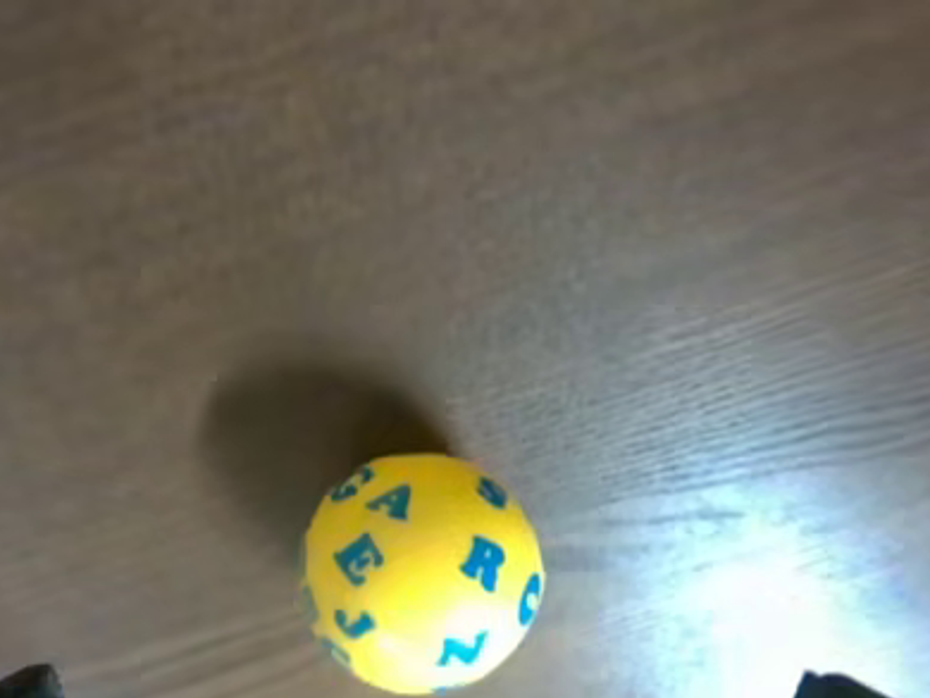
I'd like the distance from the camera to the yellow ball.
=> Roughly 7.4 inches
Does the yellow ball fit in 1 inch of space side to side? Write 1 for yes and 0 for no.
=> 0
